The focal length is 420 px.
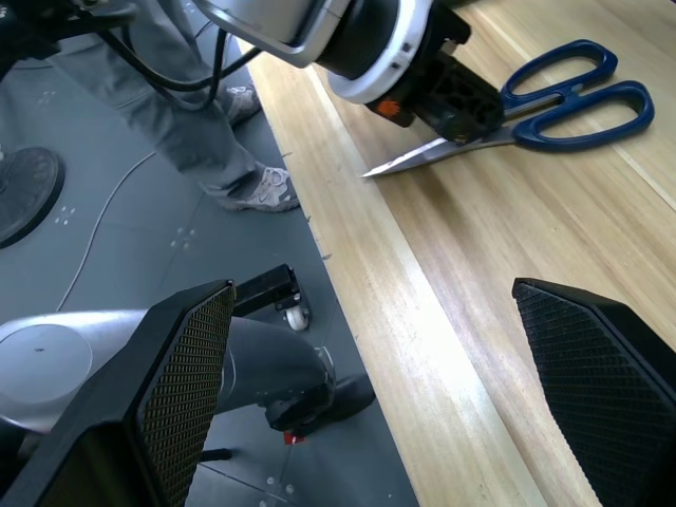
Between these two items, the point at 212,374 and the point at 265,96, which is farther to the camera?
the point at 265,96

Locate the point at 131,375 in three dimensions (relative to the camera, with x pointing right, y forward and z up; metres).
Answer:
(-0.030, 0.063, -0.018)

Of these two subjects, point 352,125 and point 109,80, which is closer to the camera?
point 352,125

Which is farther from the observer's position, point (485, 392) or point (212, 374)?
point (485, 392)

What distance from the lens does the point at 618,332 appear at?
2.70 inches

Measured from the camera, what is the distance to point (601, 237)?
23.2 centimetres

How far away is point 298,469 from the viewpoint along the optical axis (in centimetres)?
93.6

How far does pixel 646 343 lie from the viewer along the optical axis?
0.066 metres

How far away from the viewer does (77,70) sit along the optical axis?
0.725 m

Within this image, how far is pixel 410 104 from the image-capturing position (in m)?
0.223

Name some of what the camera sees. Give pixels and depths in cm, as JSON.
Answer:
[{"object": "scissors", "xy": [570, 89], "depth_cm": 26.7}]

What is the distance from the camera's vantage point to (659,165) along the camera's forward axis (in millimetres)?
239

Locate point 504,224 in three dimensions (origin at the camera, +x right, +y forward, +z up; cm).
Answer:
(10.3, 24.9, 1.8)

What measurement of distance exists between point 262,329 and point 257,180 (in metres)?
0.900

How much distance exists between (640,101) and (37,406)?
405 millimetres

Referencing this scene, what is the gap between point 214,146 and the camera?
1.021 m

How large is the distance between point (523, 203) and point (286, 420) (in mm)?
421

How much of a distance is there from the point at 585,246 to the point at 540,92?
0.110 m
